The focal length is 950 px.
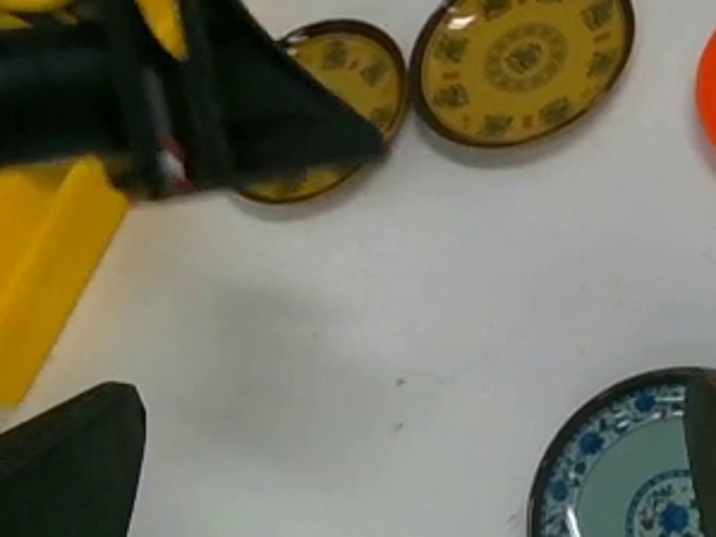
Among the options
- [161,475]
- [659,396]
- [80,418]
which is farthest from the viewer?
[161,475]

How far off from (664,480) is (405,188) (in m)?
0.250

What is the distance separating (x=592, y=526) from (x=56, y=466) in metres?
0.382

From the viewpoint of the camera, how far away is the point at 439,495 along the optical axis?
50.4 centimetres

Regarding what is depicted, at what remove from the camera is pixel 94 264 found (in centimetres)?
69.9

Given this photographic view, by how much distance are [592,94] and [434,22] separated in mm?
134

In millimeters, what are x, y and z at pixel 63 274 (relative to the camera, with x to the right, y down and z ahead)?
(-203, 4, 677)

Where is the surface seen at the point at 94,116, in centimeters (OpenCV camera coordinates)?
(-10.0, -5.8, 37.2)

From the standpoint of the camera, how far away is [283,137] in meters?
0.375

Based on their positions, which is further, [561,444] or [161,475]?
[161,475]

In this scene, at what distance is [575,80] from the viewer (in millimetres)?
577

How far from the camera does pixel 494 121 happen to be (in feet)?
1.943

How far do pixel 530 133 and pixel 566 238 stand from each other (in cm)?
7.6

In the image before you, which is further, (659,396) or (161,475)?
(161,475)

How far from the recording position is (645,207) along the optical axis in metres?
0.522

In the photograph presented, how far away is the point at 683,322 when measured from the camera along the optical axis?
0.483m

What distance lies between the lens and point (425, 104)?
0.617 metres

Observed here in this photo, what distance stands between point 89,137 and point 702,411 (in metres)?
0.294

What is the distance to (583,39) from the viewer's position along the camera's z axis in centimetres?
58.8

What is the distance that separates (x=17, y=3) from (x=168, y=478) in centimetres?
47.5

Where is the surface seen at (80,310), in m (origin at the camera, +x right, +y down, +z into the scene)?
(-0.195, 0.030, 0.691)

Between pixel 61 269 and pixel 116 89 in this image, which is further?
pixel 61 269

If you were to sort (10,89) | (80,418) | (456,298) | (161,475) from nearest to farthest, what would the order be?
(80,418) → (10,89) → (456,298) → (161,475)
